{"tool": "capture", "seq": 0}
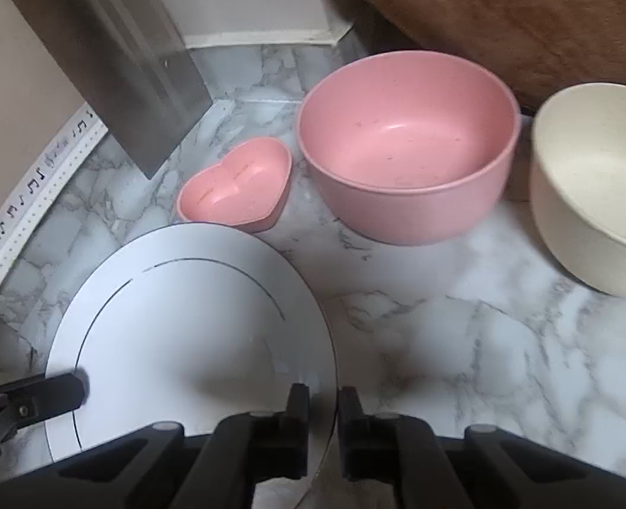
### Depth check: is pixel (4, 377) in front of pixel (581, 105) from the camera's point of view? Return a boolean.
False

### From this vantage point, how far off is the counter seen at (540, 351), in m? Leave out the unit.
0.183

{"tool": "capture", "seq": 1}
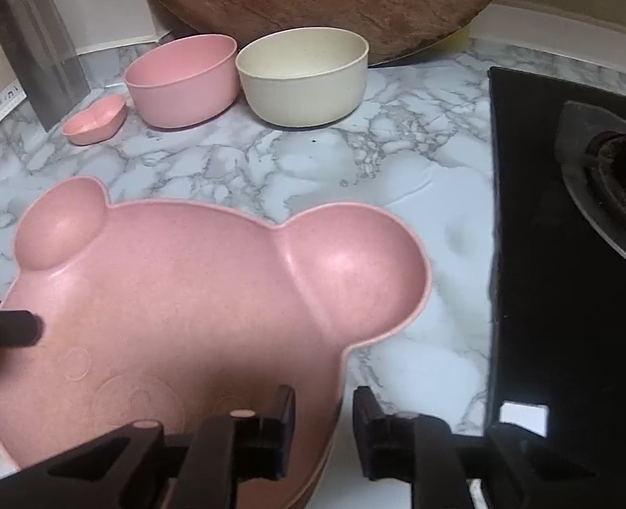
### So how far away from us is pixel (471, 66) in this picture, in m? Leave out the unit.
0.430

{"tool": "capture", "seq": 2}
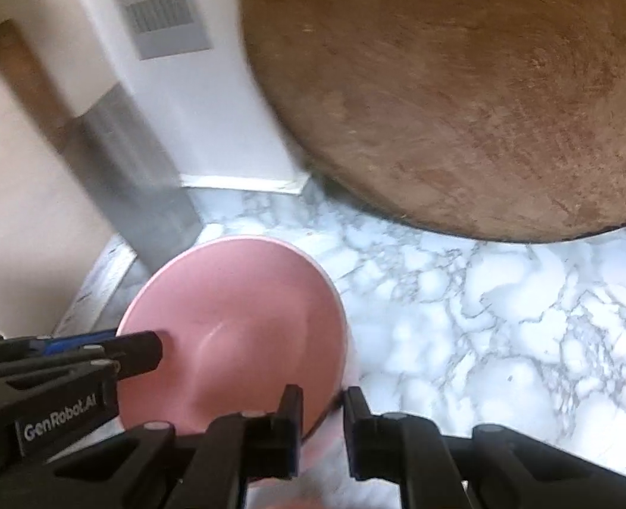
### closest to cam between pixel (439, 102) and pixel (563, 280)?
pixel (439, 102)

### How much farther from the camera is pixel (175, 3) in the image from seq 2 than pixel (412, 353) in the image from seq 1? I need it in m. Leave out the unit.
0.068

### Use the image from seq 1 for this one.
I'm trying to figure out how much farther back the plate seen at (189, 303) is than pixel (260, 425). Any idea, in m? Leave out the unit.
0.104

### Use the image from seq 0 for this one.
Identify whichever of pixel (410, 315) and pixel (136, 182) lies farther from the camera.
pixel (136, 182)

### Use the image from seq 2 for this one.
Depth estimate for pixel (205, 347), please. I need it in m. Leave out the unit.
0.203

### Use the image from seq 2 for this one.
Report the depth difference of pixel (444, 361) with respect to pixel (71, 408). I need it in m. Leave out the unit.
0.218

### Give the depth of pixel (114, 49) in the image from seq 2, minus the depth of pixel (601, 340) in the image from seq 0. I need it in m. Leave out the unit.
0.164

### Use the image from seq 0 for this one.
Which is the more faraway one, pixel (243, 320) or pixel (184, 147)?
pixel (184, 147)

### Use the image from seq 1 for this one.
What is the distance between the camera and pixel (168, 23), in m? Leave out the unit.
0.449

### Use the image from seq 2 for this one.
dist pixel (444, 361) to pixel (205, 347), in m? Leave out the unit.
0.204

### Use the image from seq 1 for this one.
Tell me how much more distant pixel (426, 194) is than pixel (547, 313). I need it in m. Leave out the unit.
0.081

